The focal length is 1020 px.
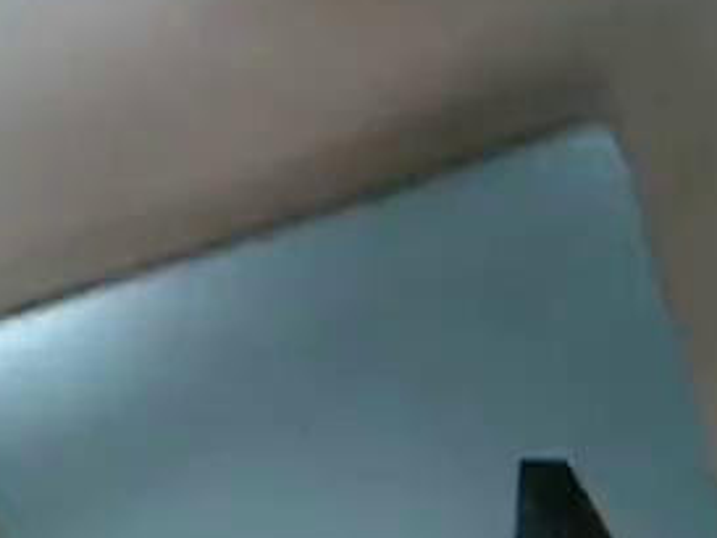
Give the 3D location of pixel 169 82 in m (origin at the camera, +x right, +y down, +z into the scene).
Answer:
(-0.054, -0.053, 0.285)

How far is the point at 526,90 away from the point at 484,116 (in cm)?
1.4

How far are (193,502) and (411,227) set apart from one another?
0.355 feet

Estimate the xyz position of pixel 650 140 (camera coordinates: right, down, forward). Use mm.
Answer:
(85, -38, 305)

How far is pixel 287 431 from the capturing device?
313 millimetres

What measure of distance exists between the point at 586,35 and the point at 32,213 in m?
0.169

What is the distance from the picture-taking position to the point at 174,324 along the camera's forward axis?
30.3 cm

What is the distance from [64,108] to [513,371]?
153 millimetres

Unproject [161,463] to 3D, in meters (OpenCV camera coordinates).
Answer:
(-0.060, 0.058, 0.313)

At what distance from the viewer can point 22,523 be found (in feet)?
1.025

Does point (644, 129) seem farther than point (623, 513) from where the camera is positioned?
No

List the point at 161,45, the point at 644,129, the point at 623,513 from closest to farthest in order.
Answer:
1. the point at 161,45
2. the point at 644,129
3. the point at 623,513

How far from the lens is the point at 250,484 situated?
31.8 centimetres

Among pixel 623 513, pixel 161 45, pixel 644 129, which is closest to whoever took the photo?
pixel 161 45

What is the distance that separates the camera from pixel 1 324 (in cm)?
29.8

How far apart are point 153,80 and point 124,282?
6.1 cm

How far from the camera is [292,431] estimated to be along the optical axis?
314 millimetres

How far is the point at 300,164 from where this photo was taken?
11.66 inches

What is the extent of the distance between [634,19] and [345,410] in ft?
0.467

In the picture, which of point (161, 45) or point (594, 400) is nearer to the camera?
point (161, 45)

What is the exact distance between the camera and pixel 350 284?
30.2 centimetres

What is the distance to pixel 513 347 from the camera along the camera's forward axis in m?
0.312
